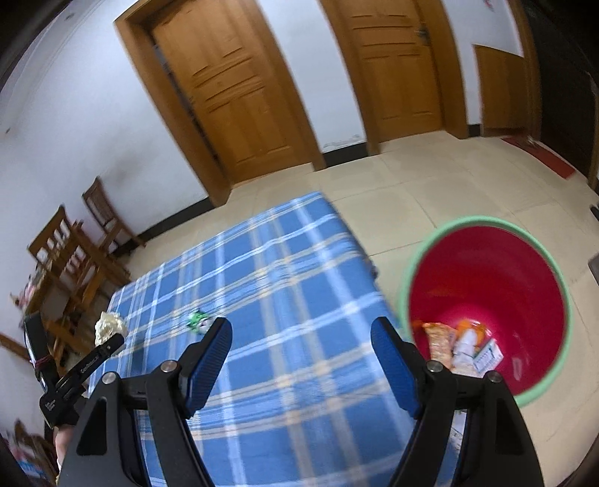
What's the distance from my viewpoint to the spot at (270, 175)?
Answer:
~191.4 cm.
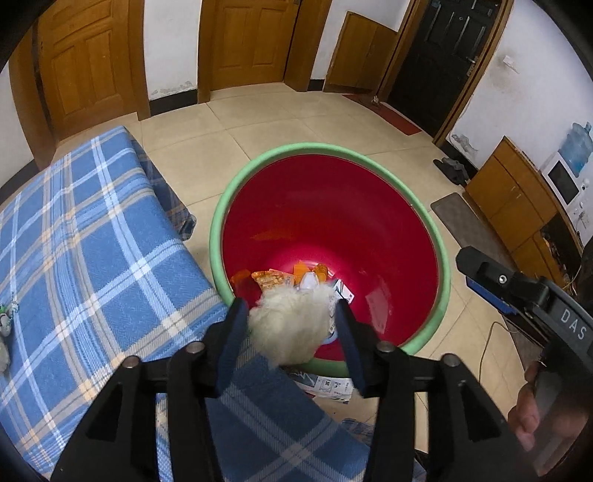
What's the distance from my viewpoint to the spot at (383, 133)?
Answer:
~154.0 cm.
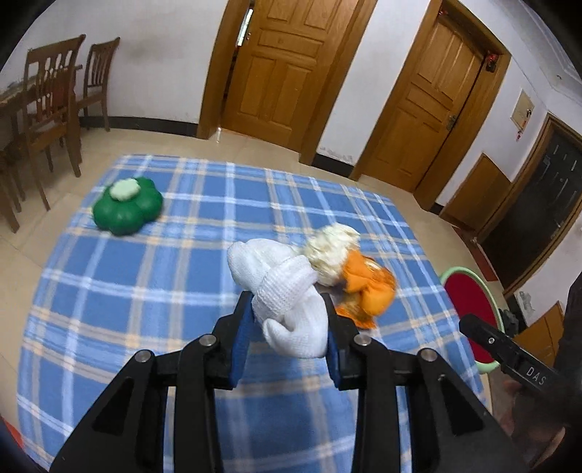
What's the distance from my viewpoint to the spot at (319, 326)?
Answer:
~9.1 cm.
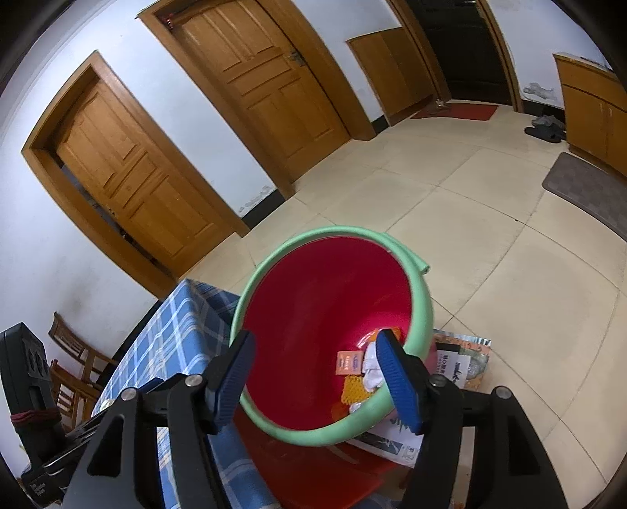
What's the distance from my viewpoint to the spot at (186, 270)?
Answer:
~200.8 cm.
